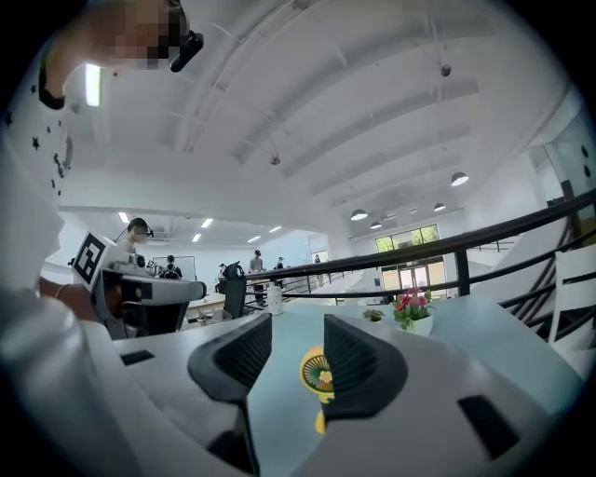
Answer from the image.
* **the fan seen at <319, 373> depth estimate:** 0.16 m.
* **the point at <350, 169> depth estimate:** 3.89 m.
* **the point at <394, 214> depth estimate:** 5.21 m.
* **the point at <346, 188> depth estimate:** 4.64 m.
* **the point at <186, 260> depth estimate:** 3.34 m.
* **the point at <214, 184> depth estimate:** 2.50 m.
